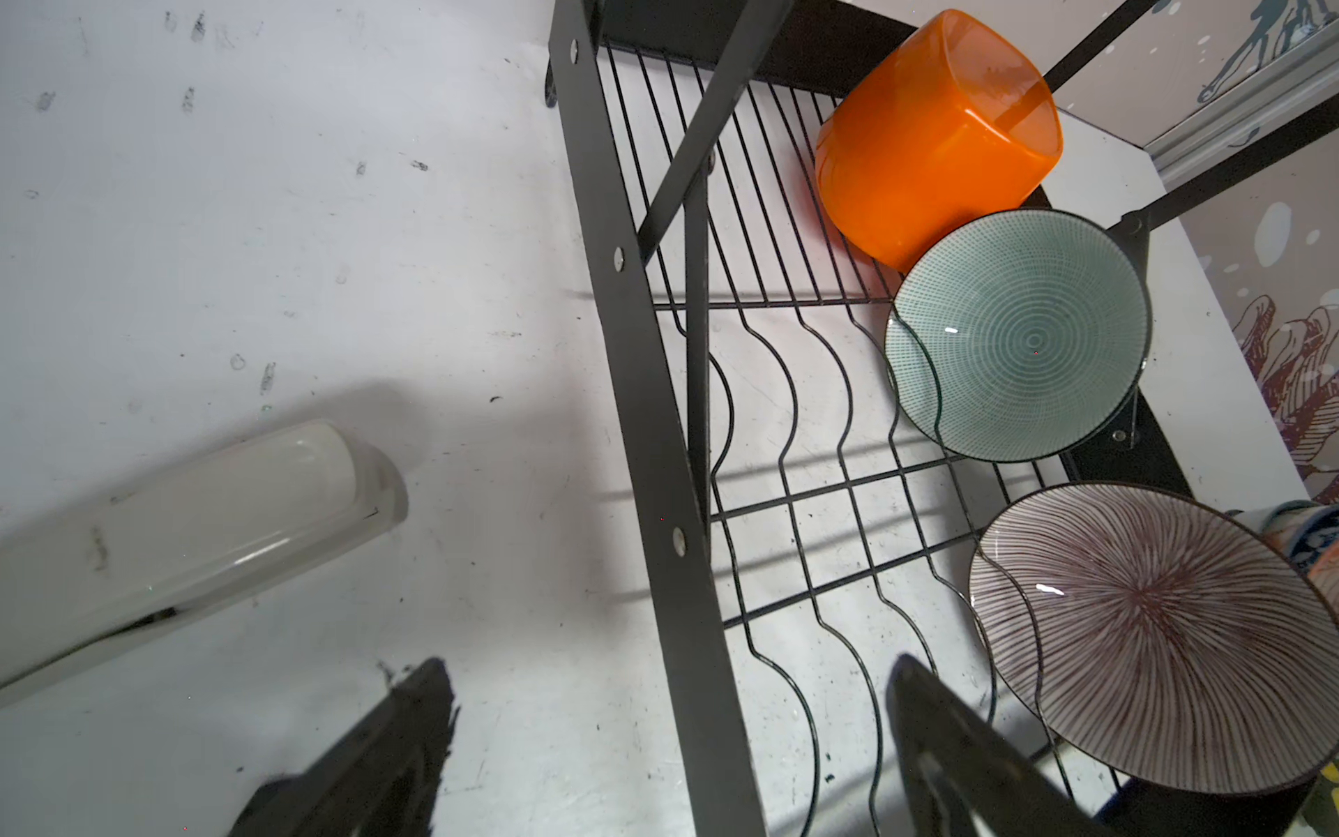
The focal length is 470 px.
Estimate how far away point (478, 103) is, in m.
0.239
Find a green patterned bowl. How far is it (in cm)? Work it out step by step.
Location: (1025, 309)
Opposite edges: (953, 232), (1081, 439)
Apparent size = √((1081 − 953)² + (439 − 232)²) = 243 px
Physical size ≈ 11.1 cm
Depth = focal length × physical size / apparent size = 470 × 11.1 / 243 = 21.5 cm
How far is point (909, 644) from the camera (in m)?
0.230
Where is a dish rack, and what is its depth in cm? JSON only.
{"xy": [811, 518], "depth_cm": 22.8}
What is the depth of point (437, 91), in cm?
23.2
